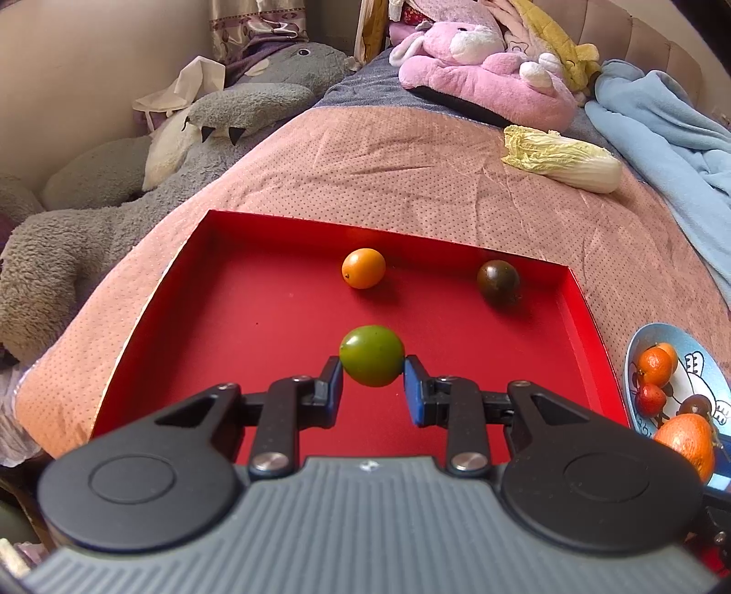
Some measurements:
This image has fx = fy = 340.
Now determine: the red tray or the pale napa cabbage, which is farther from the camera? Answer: The pale napa cabbage lies farther out.
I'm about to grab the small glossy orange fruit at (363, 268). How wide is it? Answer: Around 0.034 metres, I'd say.
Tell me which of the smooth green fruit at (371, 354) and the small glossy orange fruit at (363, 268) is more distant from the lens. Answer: I think the small glossy orange fruit.
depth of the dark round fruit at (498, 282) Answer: That's 0.258 metres.
